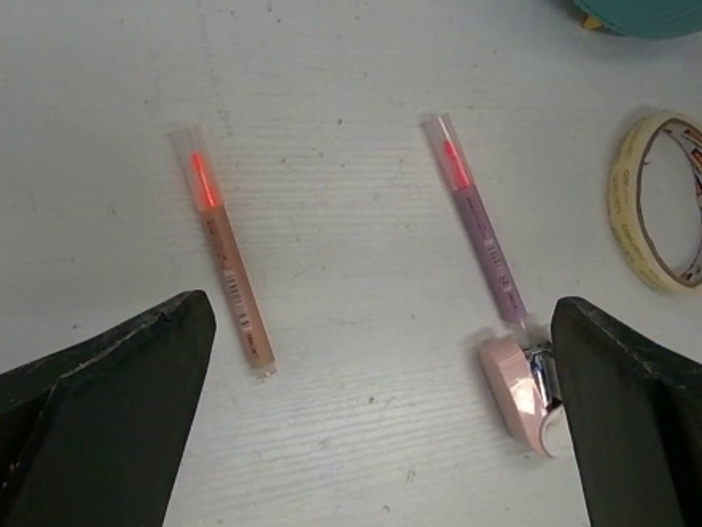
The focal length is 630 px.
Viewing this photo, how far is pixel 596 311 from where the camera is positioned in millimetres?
126

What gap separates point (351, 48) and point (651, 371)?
254mm

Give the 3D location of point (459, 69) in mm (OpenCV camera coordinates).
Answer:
(57, -103, 323)

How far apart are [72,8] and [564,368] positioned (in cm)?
25.9

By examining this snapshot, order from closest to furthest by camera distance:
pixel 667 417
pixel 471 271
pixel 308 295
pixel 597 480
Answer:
1. pixel 667 417
2. pixel 597 480
3. pixel 308 295
4. pixel 471 271

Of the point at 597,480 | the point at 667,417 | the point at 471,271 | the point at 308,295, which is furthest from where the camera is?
the point at 471,271

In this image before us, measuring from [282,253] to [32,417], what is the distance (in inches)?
8.61

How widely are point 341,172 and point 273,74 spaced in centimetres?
5.7

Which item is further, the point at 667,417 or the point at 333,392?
the point at 333,392

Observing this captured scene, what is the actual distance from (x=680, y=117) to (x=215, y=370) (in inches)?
11.21

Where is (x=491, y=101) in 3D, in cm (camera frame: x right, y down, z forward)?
(7.5, -8.7, 32.8)

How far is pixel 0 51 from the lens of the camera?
0.893ft

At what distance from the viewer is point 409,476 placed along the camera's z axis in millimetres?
319

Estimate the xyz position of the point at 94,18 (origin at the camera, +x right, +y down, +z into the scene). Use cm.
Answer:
(-11.3, -10.9, 28.1)

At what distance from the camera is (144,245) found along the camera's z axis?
0.287m

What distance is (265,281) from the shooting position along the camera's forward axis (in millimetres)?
300

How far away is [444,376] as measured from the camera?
0.323 metres

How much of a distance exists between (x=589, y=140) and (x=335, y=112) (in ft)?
0.485

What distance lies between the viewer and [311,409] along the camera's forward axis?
306mm

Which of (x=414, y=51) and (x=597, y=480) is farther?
(x=414, y=51)

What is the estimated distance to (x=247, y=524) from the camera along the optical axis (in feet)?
0.982

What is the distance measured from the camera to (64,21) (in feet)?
0.911

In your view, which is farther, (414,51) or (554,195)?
(554,195)
